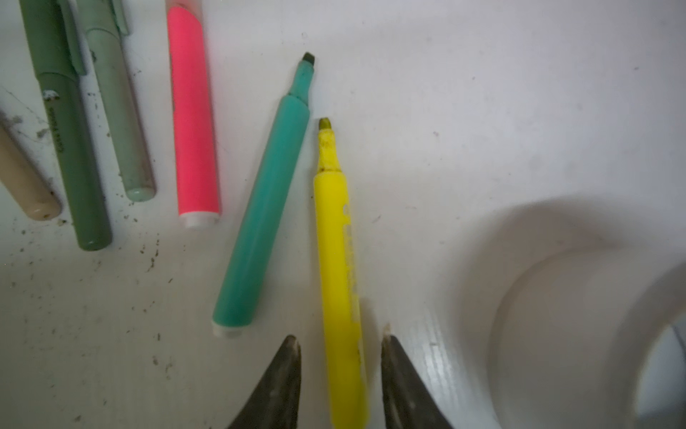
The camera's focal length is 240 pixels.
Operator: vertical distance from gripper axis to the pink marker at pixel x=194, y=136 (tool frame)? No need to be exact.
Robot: Roughly 3 in up.
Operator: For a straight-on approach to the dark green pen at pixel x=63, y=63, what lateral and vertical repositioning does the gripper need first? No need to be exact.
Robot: That's 5 in to the left and 4 in up.
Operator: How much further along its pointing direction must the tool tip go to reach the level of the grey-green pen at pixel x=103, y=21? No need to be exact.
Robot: 3 in forward.
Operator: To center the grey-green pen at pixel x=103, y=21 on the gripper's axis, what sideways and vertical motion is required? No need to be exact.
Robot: The sideways and vertical offset from the gripper's axis to the grey-green pen at pixel x=103, y=21 is 5 in to the left and 4 in up.
